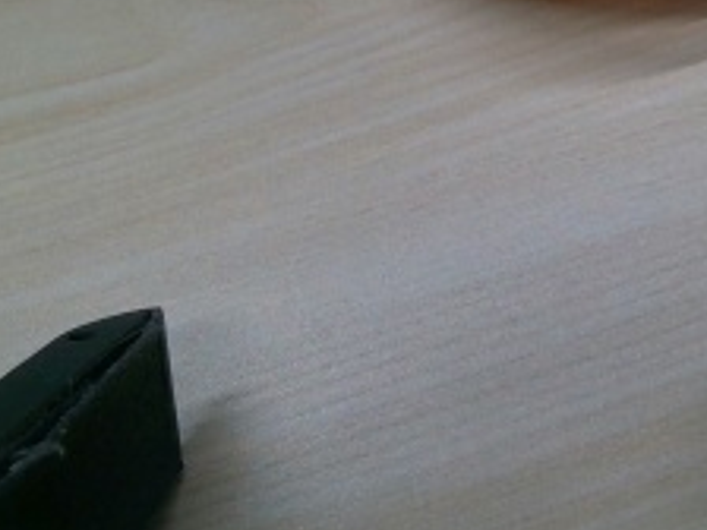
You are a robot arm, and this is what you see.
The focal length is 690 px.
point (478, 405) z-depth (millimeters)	99
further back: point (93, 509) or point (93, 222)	point (93, 222)
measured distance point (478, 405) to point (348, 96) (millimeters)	64
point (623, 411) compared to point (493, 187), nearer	point (623, 411)
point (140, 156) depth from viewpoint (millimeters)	131
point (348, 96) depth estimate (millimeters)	131
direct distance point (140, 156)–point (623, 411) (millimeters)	94
